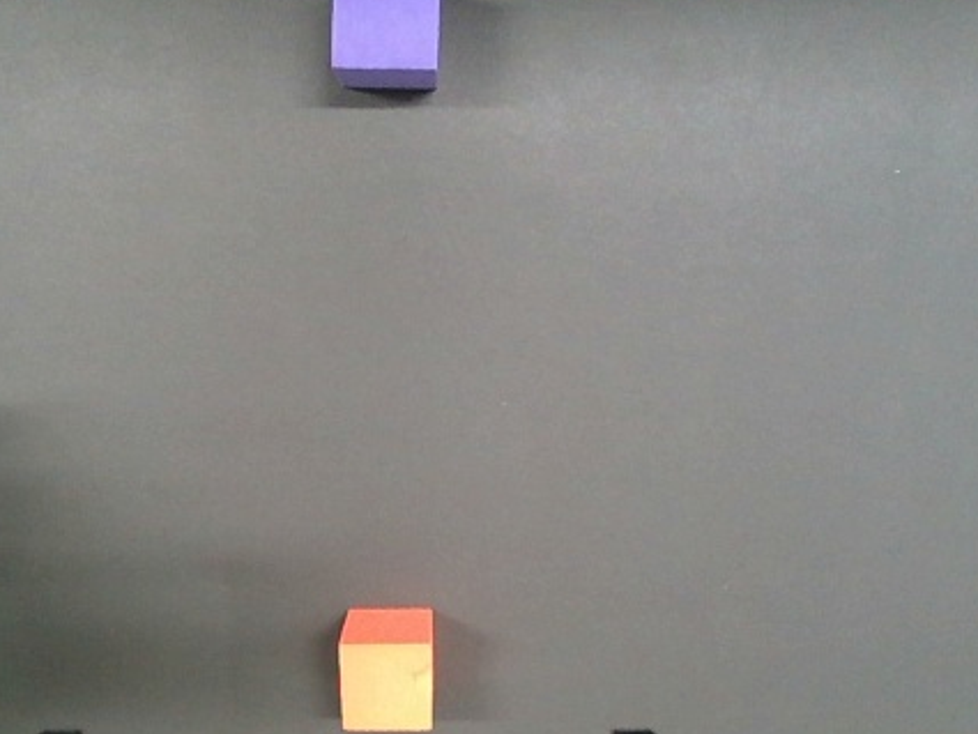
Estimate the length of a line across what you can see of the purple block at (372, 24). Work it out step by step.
Actual span ≈ 6.2 cm
Opposite edges: (332, 24), (438, 24)
Span in the image = 438 − 332 = 106 px
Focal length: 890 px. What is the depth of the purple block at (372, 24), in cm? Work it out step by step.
Distance = focal length × actual span / span in the image = 890 × 6.2 / 106 = 52.1 cm
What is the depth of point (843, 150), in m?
0.564
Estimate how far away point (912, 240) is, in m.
0.571
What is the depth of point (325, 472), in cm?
62.4
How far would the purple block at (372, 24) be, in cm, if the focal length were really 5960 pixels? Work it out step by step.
Distance = focal length × actual span / span in the image = 5960 × 6.2 / 106 = 348.6 cm
